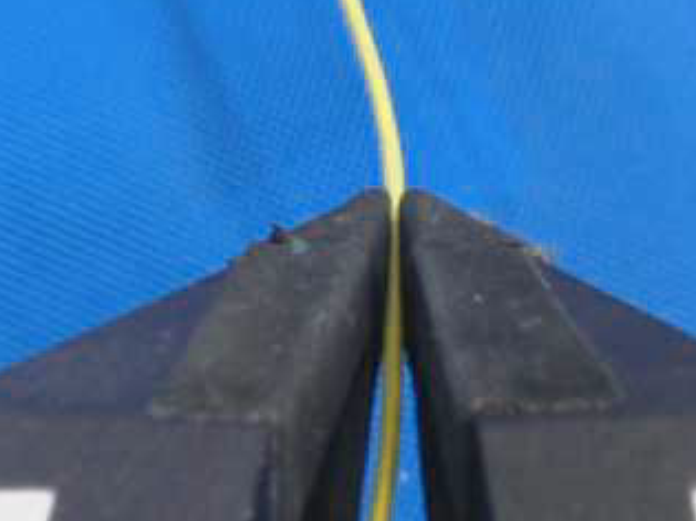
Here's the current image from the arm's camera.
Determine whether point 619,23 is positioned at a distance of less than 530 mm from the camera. yes
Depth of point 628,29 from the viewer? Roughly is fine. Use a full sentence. Along the camera's viewing axis, point 628,29 is 216 mm out.
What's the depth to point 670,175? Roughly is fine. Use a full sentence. Point 670,175 appears at a camera distance of 211 mm.
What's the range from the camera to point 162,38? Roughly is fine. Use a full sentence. Point 162,38 sits 207 mm from the camera.
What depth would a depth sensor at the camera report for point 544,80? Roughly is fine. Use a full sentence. The camera is separated from point 544,80 by 213 mm.
